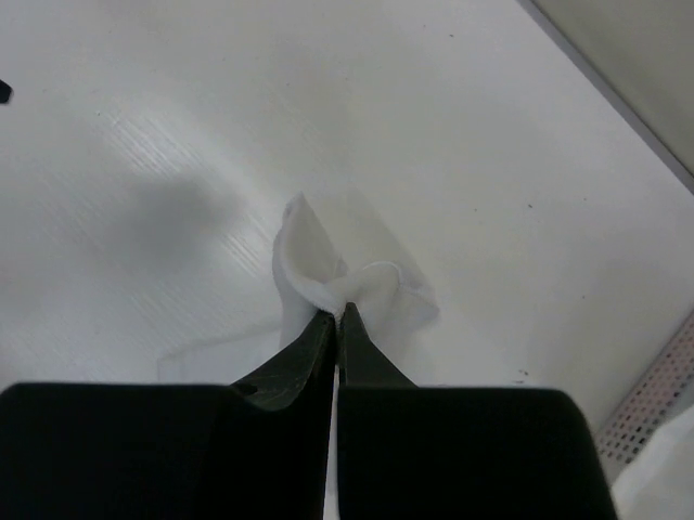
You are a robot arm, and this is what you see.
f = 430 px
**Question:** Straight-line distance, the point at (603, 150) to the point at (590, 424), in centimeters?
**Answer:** 29.5

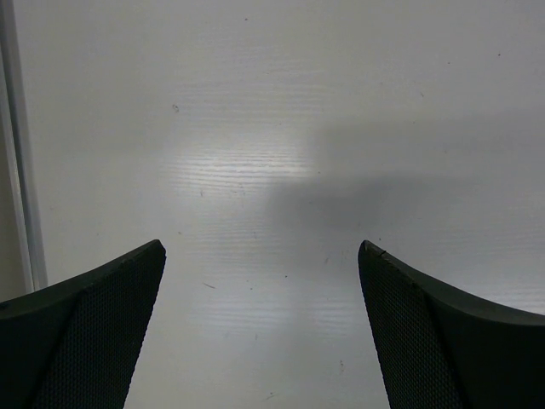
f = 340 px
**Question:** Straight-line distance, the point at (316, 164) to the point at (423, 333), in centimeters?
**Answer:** 22.5

